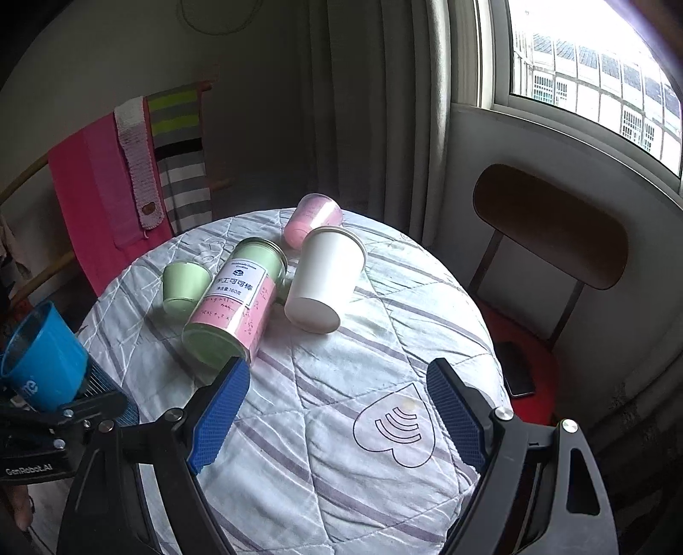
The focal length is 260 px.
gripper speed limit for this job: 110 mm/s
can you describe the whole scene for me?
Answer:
an open gripper with blue pads reaches over a round table covered in a pale quilted cloth, with a few cups and a tin grouped toward the far side. a brown-backed chair with a red seat sits by a window on the right, and colorful fabrics hang on a rack at the left. a grey curtain hangs in the background.
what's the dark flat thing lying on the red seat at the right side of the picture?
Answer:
looks like a black phone
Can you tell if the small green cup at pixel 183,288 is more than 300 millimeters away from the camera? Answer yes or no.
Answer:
No
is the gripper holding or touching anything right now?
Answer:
no, the jaws are open with nothing between them.
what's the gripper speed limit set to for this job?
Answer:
110 mm/s
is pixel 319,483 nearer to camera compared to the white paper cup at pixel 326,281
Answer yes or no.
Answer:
Yes
